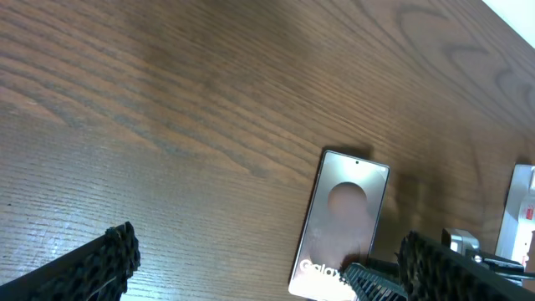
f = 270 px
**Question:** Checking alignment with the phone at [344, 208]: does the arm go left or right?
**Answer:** right

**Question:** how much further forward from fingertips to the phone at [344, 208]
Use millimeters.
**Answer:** 186

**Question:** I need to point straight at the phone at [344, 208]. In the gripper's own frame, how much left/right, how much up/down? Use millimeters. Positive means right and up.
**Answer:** [89, -129]

